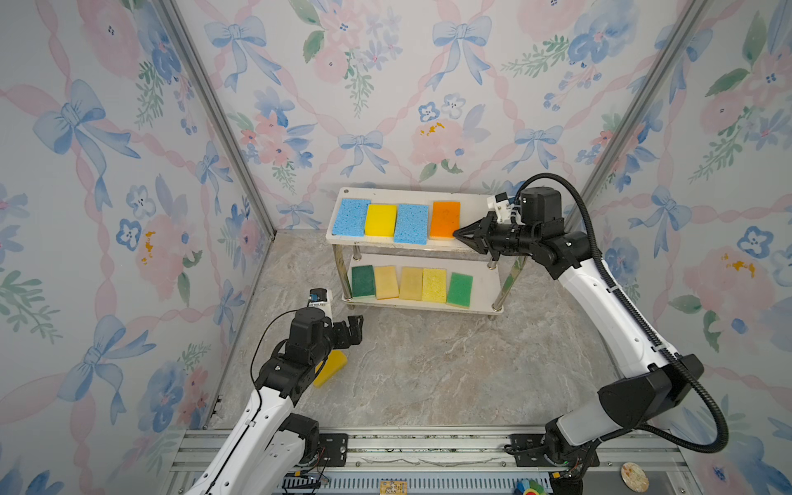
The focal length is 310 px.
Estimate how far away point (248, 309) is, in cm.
106.5
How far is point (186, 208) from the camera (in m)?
0.78
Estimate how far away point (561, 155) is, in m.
1.01
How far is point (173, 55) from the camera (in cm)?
74.7
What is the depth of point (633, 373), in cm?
44.1
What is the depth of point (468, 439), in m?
0.78
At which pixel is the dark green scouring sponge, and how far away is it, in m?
(362, 276), 0.994 m
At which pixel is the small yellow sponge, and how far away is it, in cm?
(380, 221), 74.5 cm
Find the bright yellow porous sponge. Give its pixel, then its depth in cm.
(434, 281), 98.3 cm
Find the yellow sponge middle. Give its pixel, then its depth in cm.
(410, 288), 96.5 cm
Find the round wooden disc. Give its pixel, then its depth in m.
(633, 475), 0.719 m
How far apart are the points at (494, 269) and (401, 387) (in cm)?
48.3
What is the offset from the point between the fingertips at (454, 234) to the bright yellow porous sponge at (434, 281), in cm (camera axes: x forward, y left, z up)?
26.5, 1.9, -12.6
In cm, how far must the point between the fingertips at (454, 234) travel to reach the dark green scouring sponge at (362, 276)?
38.8
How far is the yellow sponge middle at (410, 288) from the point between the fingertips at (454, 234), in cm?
30.3
